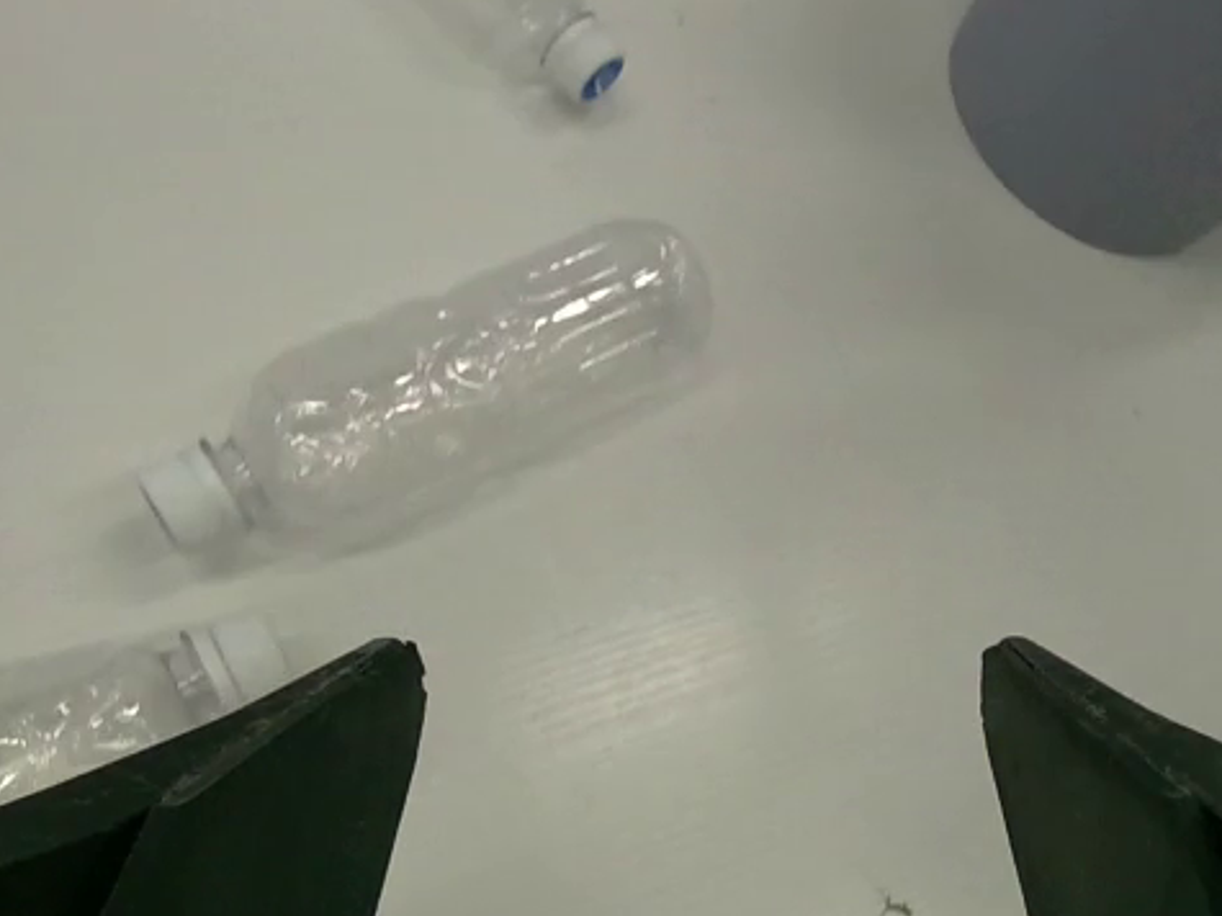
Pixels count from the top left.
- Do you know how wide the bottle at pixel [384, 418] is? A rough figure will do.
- 7 cm.
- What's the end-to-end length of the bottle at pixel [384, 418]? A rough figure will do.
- 21 cm.
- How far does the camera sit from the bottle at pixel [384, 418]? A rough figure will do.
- 33 cm.
